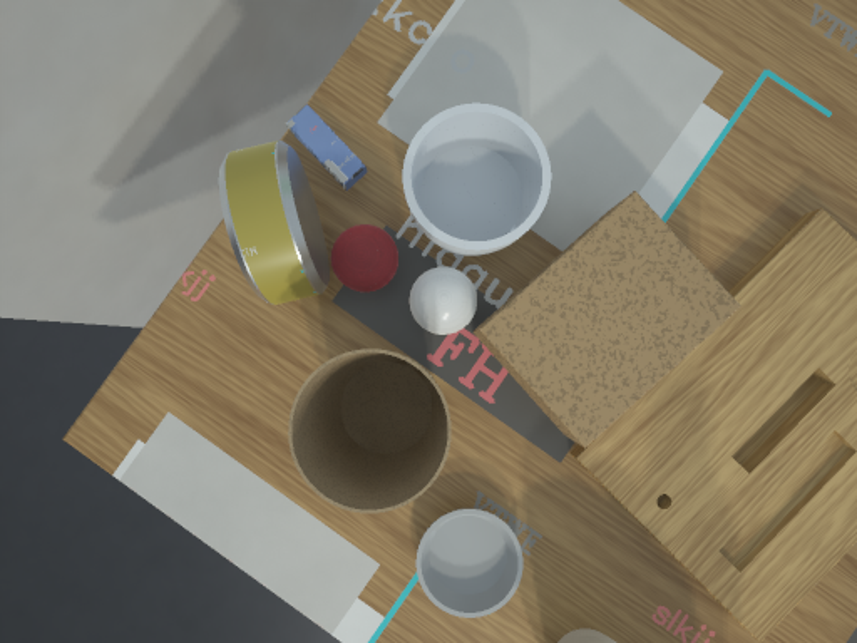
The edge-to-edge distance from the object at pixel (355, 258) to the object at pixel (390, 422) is 38 millimeters.
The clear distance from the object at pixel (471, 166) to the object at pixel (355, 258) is 17 millimeters.
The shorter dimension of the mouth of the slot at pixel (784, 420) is 14 millimeters.
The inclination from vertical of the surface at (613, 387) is 90 deg.
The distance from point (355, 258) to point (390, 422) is 103 millimeters.
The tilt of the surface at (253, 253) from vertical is 60 deg.
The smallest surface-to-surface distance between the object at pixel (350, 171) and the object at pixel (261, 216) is 14 millimeters.
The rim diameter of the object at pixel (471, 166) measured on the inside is 72 millimeters.
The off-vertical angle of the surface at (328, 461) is 3 deg.
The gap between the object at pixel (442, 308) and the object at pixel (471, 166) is 9 millimeters.
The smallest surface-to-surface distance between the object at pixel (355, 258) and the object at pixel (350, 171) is 28 millimeters.
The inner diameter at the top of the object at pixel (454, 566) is 57 millimeters.
